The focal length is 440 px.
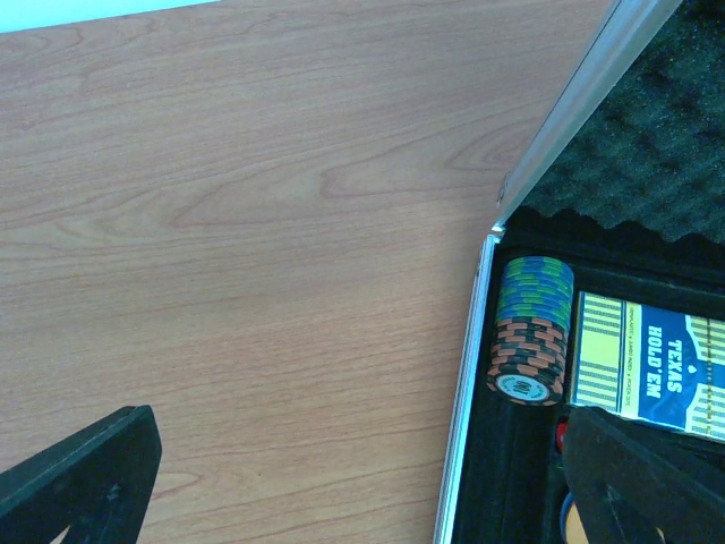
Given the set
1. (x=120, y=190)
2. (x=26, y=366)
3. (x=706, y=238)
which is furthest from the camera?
(x=120, y=190)

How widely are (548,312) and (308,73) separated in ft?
0.84

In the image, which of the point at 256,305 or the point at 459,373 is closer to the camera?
the point at 459,373

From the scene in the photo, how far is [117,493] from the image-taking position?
0.08m

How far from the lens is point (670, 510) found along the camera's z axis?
0.208ft

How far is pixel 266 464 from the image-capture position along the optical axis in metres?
0.25

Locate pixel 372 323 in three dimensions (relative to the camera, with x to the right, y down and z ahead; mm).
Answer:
(9, 31, 278)

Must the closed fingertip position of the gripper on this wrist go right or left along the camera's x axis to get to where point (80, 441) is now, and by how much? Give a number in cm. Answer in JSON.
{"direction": "left", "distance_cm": 4.8}

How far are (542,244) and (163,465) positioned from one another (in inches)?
9.86

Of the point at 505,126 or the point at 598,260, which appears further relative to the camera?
the point at 505,126

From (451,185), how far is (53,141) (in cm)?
30.3

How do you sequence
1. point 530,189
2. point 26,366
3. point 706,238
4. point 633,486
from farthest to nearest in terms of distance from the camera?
point 26,366
point 706,238
point 530,189
point 633,486

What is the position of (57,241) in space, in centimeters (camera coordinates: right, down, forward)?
(-21.0, -2.3, 30.6)

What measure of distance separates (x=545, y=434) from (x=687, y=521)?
19.4cm

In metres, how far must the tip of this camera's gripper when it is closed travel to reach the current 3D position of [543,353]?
0.16

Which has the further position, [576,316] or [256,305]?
[256,305]

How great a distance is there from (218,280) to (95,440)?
22.3 centimetres

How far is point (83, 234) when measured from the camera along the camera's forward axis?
30.8cm

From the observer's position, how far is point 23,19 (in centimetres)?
37.4

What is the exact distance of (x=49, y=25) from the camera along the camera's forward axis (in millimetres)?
380

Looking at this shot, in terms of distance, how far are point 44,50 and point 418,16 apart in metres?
0.32

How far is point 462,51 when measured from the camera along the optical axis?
1.155 feet

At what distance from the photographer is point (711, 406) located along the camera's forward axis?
0.752 feet

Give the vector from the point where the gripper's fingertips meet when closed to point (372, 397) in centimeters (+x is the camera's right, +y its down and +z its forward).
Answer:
(0.8, 3.8, 16.8)

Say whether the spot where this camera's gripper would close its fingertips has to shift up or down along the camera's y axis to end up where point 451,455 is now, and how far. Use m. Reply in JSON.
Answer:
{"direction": "down", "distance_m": 0.058}

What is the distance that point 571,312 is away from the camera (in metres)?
0.25

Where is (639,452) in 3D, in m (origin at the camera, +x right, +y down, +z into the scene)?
(0.045, 0.028, 0.070)
